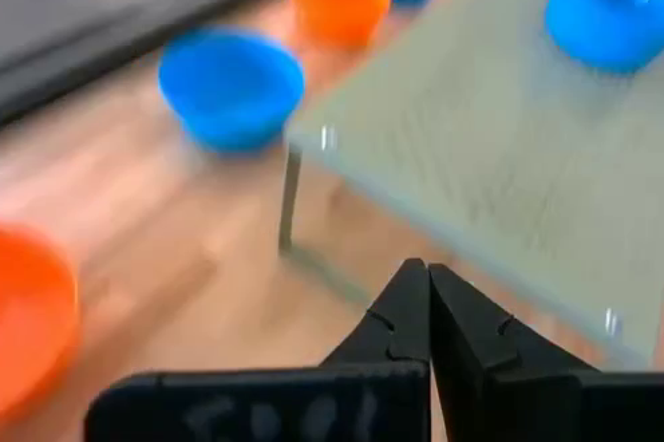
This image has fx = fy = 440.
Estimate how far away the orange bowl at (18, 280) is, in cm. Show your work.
Actual size ≈ 10.5 cm
Opposite edges: (19, 228), (19, 407)
Size in pixels = 407 − 228 = 179 px
Depth = focal length × actual size ÷ size in pixels = 440 × 10.5 ÷ 179 = 25.8 cm
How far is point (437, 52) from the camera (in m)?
0.264
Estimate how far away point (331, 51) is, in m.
0.428
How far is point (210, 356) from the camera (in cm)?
27.2
